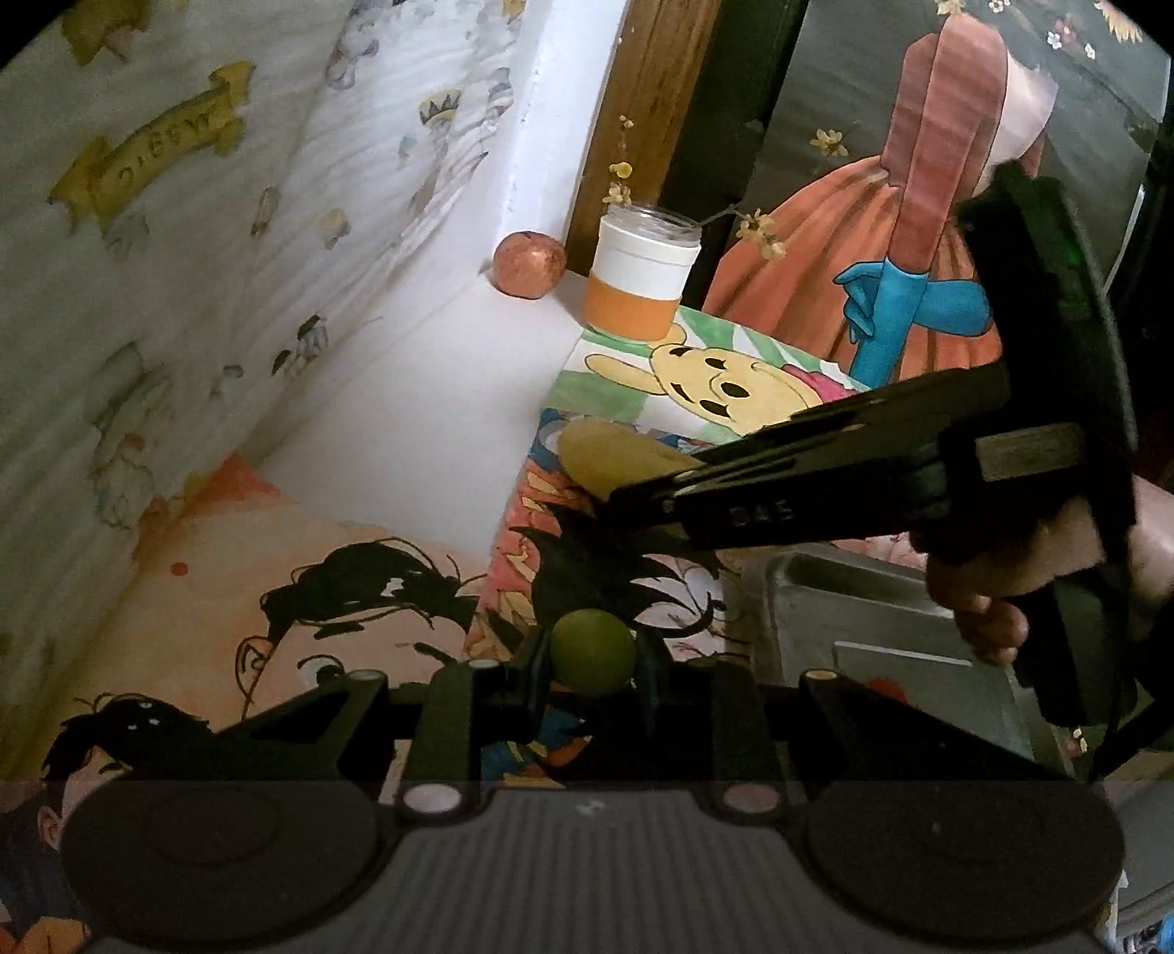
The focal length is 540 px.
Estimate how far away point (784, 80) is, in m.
0.502
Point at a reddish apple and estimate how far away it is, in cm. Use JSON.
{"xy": [527, 260], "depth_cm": 43.3}
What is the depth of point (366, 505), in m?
0.234
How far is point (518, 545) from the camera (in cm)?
24.0
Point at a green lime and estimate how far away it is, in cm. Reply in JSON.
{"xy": [593, 647], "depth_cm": 13.1}
